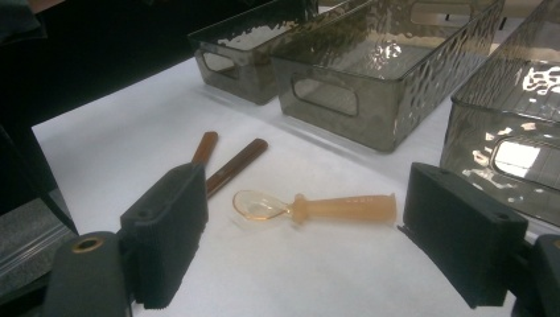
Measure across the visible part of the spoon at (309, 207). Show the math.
Physical size ≈ 13.6 cm
Edges: (234, 205), (395, 210)
Size in pixels = sqrt((395 - 234)^2 + (210 - 205)^2) = 161 px
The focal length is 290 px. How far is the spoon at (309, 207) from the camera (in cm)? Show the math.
Depth = focal length * physical size / size in pixels = 290 * 13.6 / 161 = 24.5 cm
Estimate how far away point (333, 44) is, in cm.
38.6
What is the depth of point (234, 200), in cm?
26.4
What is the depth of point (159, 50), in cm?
101.4
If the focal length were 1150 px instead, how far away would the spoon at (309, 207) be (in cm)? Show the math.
Depth = focal length * physical size / size in pixels = 1150 * 13.6 / 161 = 97.1 cm
